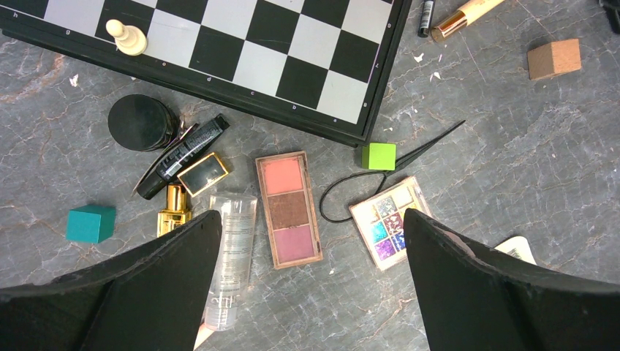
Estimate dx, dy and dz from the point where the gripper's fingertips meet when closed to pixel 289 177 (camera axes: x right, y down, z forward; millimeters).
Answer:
(-22, -18, 146)

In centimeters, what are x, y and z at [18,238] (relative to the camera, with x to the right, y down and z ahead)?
(-25.8, 5.3, 27.2)

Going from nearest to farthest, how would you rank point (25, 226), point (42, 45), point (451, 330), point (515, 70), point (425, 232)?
point (451, 330), point (425, 232), point (42, 45), point (25, 226), point (515, 70)

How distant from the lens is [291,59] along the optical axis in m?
0.26

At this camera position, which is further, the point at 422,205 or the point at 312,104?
the point at 422,205

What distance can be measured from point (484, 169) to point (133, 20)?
1.136ft

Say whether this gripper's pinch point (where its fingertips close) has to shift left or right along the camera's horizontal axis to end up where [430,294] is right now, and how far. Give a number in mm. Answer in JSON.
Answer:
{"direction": "right", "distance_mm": 43}

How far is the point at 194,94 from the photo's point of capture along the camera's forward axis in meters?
0.27

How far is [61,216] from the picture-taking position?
0.28 m

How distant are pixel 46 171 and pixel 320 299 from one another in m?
0.27

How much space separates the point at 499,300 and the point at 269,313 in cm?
27.1

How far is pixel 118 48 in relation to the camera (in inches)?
9.40

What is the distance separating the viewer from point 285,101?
10.18 inches

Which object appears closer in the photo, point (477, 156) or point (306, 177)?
point (306, 177)

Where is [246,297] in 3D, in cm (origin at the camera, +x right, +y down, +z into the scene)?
(-6.6, 11.6, 30.1)

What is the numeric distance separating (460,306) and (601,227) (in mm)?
383

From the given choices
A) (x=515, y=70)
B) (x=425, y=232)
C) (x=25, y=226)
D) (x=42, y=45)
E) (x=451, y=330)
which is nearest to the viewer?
(x=451, y=330)

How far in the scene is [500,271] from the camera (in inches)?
3.00

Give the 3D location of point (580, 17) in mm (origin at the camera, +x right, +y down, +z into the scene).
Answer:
(282, -169, 333)

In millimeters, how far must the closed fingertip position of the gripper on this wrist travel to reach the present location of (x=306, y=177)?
151

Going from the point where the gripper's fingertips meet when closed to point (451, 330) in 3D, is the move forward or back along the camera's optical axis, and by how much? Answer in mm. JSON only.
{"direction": "back", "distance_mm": 53}

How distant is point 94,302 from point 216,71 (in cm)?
21.9

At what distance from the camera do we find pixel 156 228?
287 millimetres

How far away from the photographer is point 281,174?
0.966 ft

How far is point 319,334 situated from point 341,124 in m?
0.21

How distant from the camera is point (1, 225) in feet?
0.88

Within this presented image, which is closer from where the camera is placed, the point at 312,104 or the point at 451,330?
the point at 451,330
